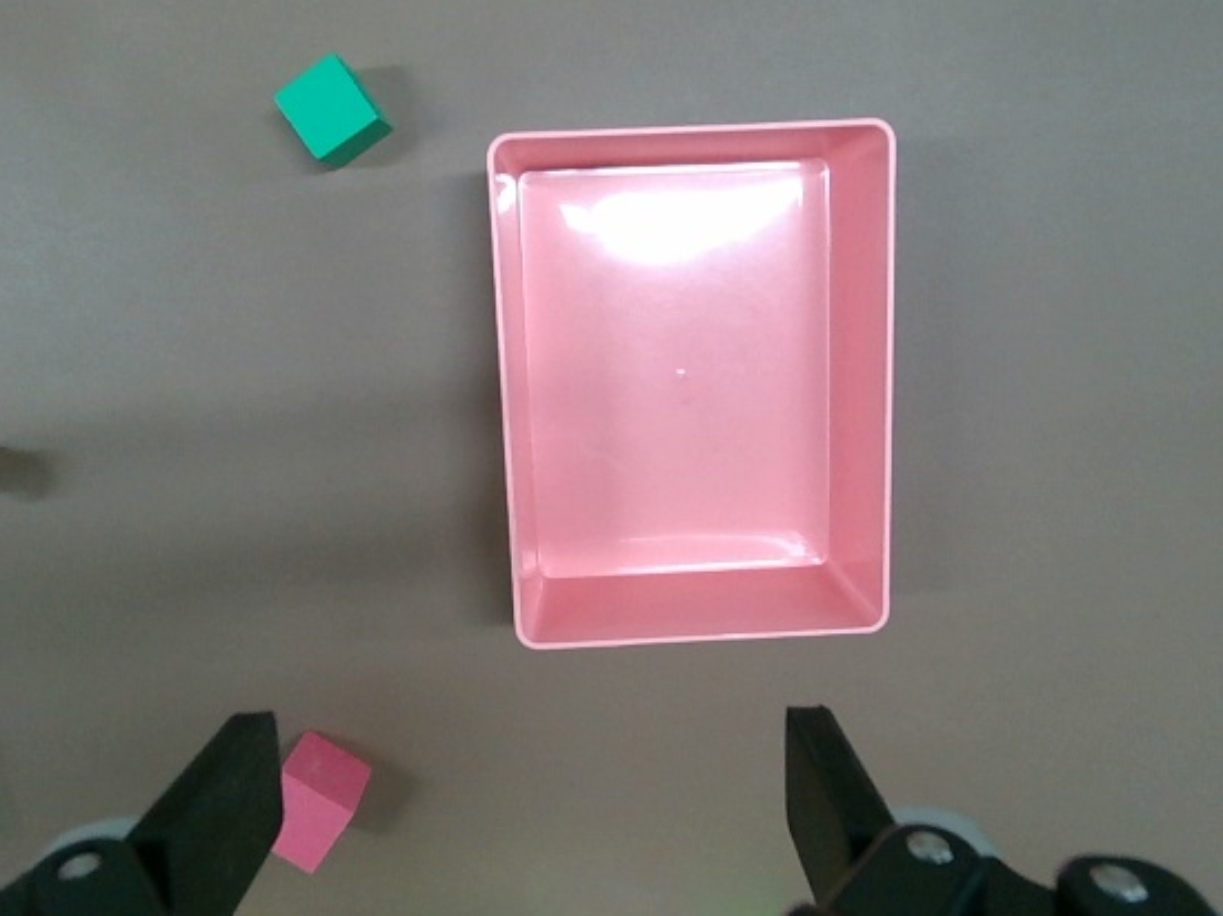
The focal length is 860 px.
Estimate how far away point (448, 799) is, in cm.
68.2
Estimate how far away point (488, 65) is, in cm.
58.5
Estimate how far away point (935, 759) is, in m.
0.680
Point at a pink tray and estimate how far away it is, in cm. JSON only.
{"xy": [697, 272], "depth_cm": 61.3}
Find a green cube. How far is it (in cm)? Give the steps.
Position in the image: (325, 103)
Opposite edges: (299, 136), (364, 90)
Apparent size = sqrt((364 - 299)^2 + (136 - 90)^2) = 80 px
Real size ≈ 5.1 cm
Depth = focal length * real size / apparent size = 860 * 5.1 / 80 = 54.8 cm
